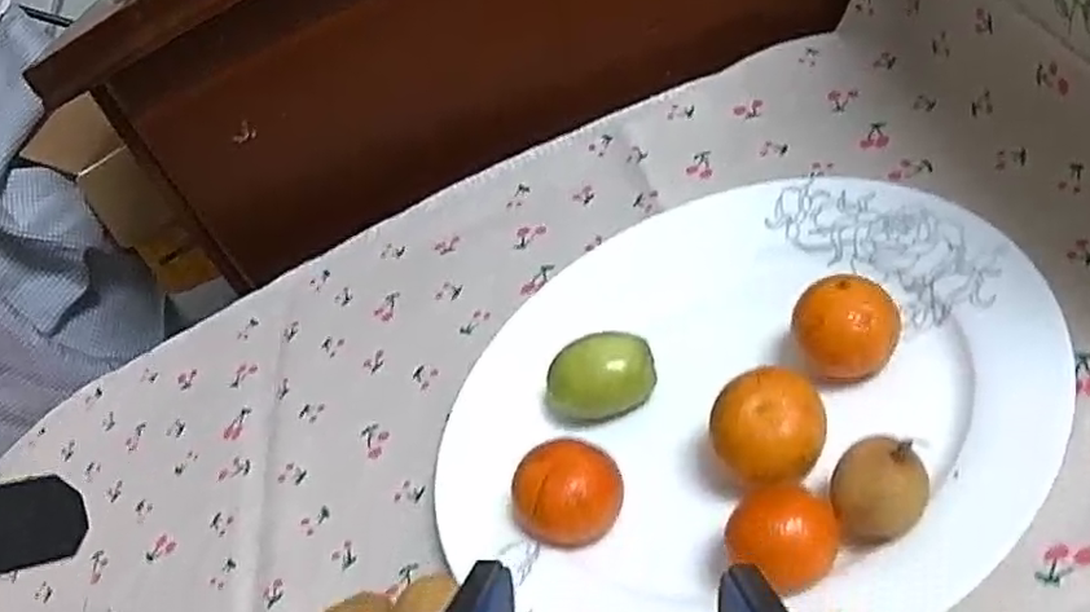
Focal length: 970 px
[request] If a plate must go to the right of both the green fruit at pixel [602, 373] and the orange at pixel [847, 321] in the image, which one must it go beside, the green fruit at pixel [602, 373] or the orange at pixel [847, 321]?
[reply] The orange
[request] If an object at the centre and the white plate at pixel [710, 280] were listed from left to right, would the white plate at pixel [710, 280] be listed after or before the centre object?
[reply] After
